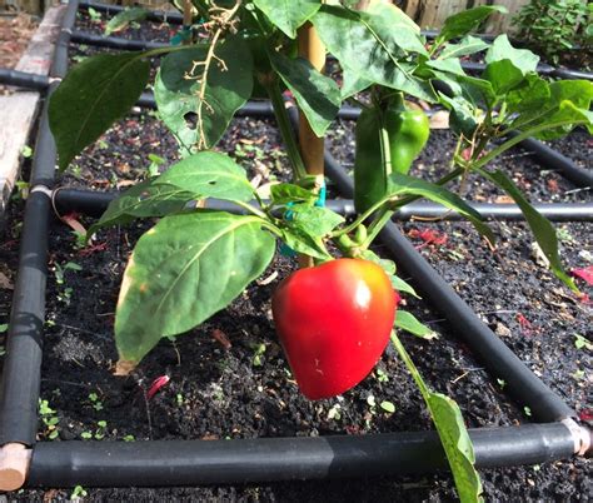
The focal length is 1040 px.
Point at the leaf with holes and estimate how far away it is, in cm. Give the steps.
Location: (185, 277)
Edges: (115, 335), (258, 218)
Size in the image = sqrt((258 - 115)**2 + (335 - 218)**2) = 185 px
True size ~ 9.7 cm
Depth = focal length * true size / size in the image = 1040 * 9.7 / 185 = 54.5 cm
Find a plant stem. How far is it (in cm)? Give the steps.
Location: (287, 130)
Edges: (270, 83), (300, 179)
Size in the image = sqrt((300 - 270)**2 + (179 - 83)**2) = 101 px
True size ~ 6.3 cm
Depth = focal length * true size / size in the image = 1040 * 6.3 / 101 = 64.9 cm
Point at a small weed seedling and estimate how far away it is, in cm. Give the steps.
Location: (49, 421)
Edges: (41, 399), (53, 439)
Size in the image = sqrt((53 - 41)**2 + (439 - 399)**2) = 42 px
True size ~ 2.7 cm
Depth = focal length * true size / size in the image = 1040 * 2.7 / 42 = 66.9 cm
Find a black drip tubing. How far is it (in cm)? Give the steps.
Location: (283, 457)
Edges: (31, 468), (572, 446)
Size in the image = sqrt((572 - 31)**2 + (468 - 446)**2) = 541 px
True size ~ 32.8 cm
Depth = focal length * true size / size in the image = 1040 * 32.8 / 541 = 63.1 cm
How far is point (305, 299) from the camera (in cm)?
58.5
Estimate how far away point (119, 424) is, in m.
0.673
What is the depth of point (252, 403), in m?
0.698
